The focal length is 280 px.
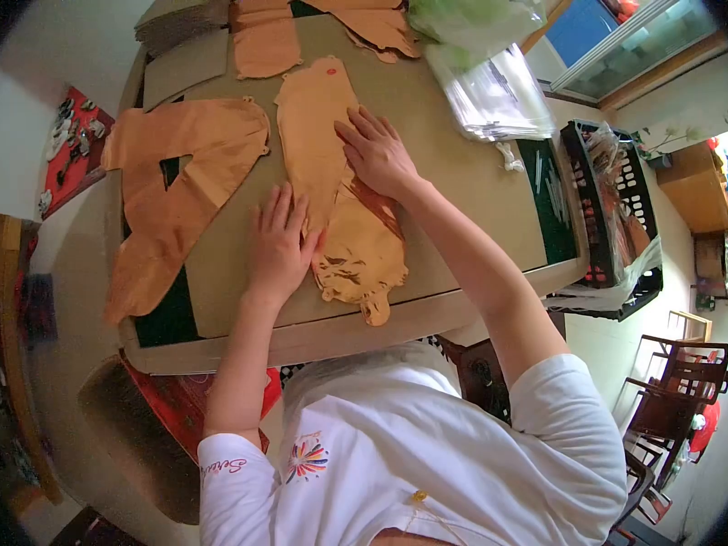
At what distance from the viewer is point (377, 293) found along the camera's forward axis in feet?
1.27

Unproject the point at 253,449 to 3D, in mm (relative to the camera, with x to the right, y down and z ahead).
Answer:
(-124, 198, 250)

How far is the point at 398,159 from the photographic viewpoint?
1.182 ft

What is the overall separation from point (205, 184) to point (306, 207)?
165 millimetres

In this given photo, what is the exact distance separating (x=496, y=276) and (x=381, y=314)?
0.542ft

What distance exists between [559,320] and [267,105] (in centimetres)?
103.1

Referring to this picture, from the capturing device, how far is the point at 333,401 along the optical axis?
0.34 metres

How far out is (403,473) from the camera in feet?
0.70

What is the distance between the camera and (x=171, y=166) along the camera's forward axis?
13.91 inches

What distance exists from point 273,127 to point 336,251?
219 mm

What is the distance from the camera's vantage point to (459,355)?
0.85m

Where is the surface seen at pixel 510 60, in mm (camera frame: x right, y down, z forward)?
(316, -460, 411)

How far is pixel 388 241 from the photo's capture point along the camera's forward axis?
0.39 meters

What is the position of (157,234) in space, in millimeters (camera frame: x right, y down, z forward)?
(-328, -61, 352)

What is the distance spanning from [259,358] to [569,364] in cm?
35.4

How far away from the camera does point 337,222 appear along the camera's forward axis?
1.263ft

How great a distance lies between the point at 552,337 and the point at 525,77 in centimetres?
53.2

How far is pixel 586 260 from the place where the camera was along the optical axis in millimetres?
448
